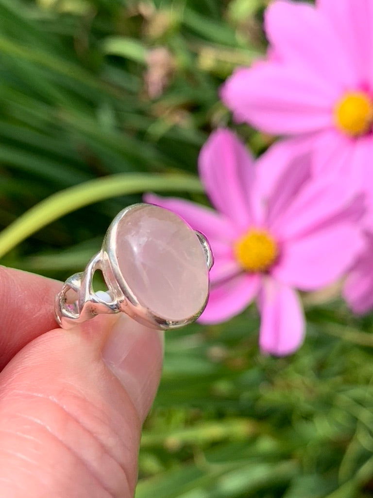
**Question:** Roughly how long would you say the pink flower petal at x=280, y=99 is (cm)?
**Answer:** approx. 3.2 centimetres

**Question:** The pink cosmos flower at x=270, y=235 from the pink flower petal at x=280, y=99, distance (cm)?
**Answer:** approx. 4.1 centimetres

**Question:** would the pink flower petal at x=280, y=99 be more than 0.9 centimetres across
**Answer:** yes

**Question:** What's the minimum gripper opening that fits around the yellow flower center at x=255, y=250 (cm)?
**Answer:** approx. 1.3 centimetres

